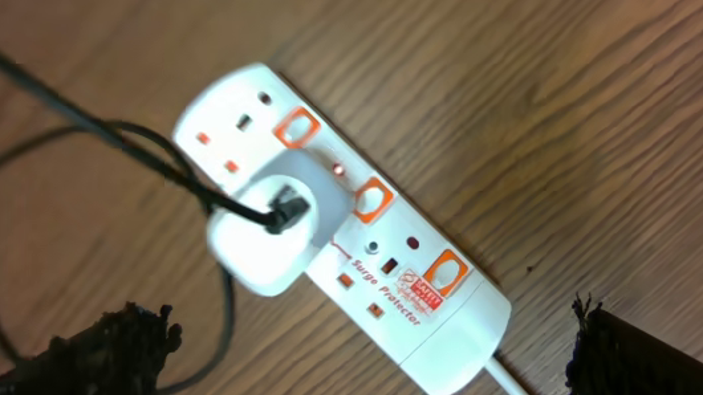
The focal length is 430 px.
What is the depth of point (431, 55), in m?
0.242
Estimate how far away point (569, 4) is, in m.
0.232
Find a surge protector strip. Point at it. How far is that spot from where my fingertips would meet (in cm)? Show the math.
Where the fingertips would meet: pixel (372, 330), depth ≈ 9.5 cm
Surge protector strip: pixel (401, 280), depth ≈ 22.2 cm
Forward = object depth - fingertip depth = 22.2 - 9.5 = 12.7 cm
Right of the fingertips ≈ 1.5 cm
Down from the fingertips ≈ 2.1 cm
Total distance = √(forward² + right² + down²) = √(12.7² + 1.5² + 2.1²) = 13.0 cm
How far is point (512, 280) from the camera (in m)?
0.242
